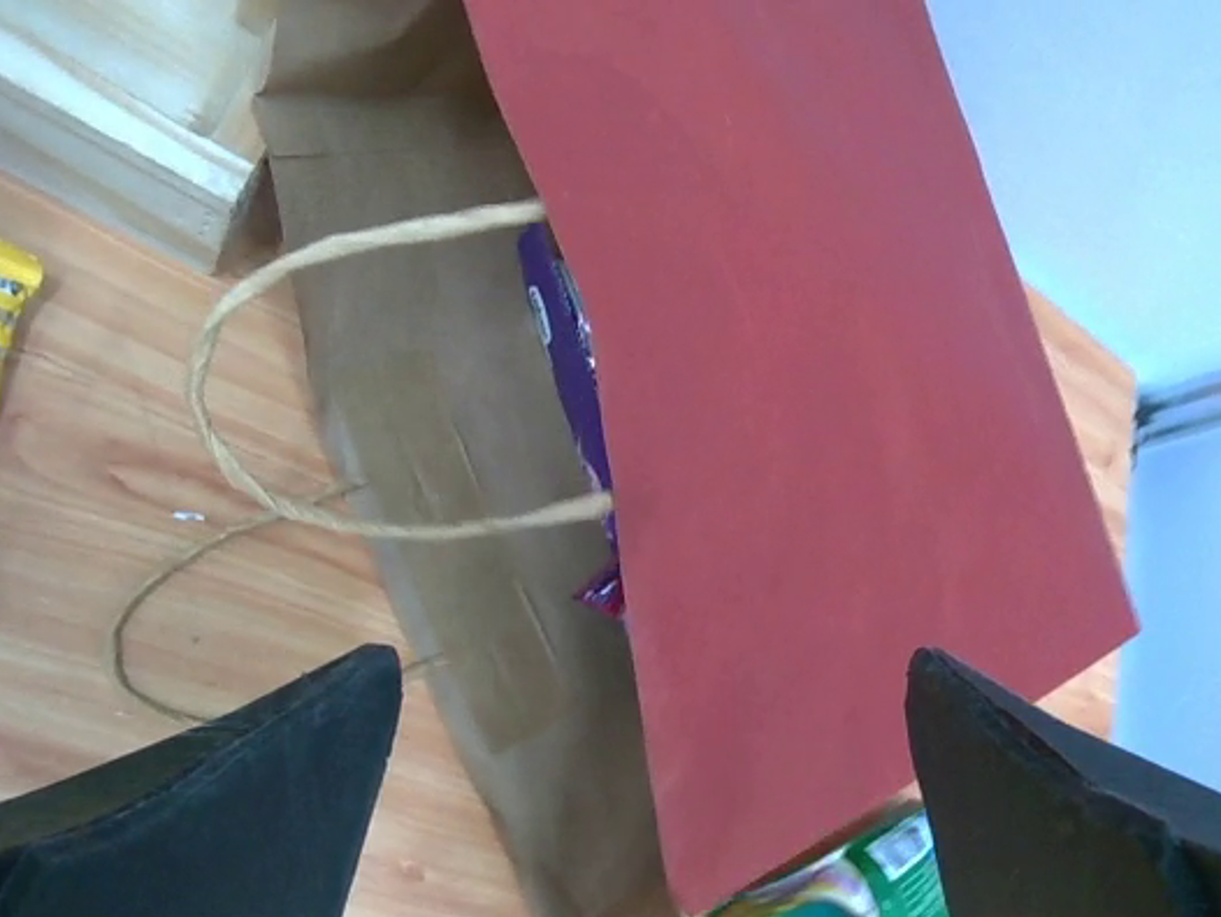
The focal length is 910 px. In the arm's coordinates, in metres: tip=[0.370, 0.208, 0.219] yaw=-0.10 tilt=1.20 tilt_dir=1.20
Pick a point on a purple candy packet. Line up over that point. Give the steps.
Purple candy packet: at (537, 256)
Spot straight below the gripper: (336, 724)
Error right in the image ≈ 0.055 m
Error up in the image ≈ 0.187 m
Image right, in the arm's axes = (cos(yaw), sin(yaw)) = (cos(-0.10), sin(-0.10)) = (0.995, -0.100)
Image up, in the arm's axes = (-sin(yaw), cos(yaw)) = (0.100, 0.995)
Move = error right × image right + error up × image up = 0.055 × (0.995, -0.100) + 0.187 × (0.100, 0.995) = (0.073, 0.181) m
Target = tip + move = (0.370, 0.208) + (0.073, 0.181) = (0.443, 0.389) m
Length of the move = √(0.073² + 0.181²) = 0.195 m
Lined up before the move (within 0.02 m)? 0.195 ≥ 0.02, so no
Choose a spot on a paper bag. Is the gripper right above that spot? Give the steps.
Paper bag: at (846, 463)
Spot straight below the gripper: (336, 724)
Error right in the image ≈ 0.110 m
Error up in the image ≈ 0.076 m
Image right, in the arm's axes = (cos(yaw), sin(yaw)) = (cos(-0.10), sin(-0.10)) = (0.995, -0.100)
Image up, in the arm's axes = (-sin(yaw), cos(yaw)) = (0.100, 0.995)
Move = error right × image right + error up × image up = 0.110 × (0.995, -0.100) + 0.076 × (0.100, 0.995) = (0.117, 0.065) m
Target = tip + move = (0.370, 0.208) + (0.117, 0.065) = (0.487, 0.273) m
Length of the move = √(0.117² + 0.065²) = 0.134 m
Lined up (within 0.02 m)? 0.134 ≥ 0.02, so no
